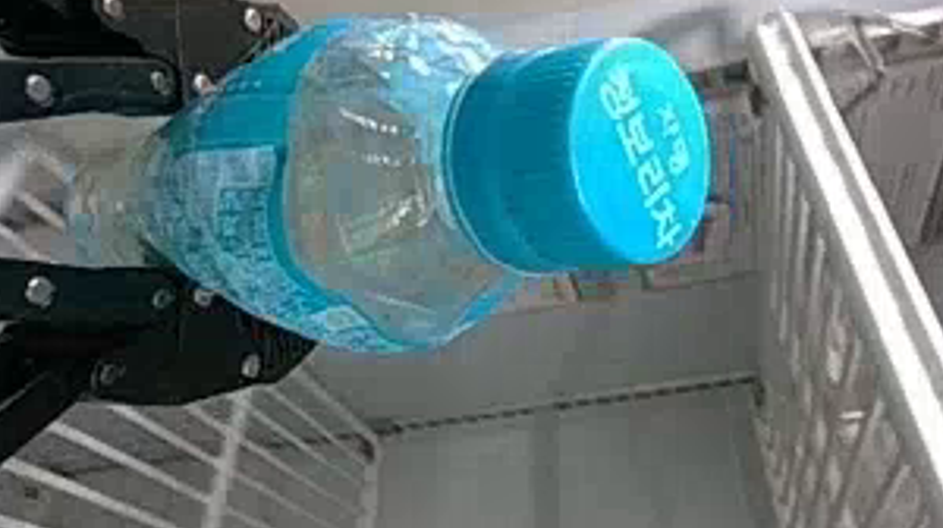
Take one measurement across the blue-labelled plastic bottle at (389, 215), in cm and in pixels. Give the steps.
Physical size ≈ 5.6 cm
Opposite edges: (389, 20), (389, 350)
Apparent size = 350 - 20 = 330 px
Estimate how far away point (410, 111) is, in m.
0.106
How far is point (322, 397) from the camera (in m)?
0.435
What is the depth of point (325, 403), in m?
0.437
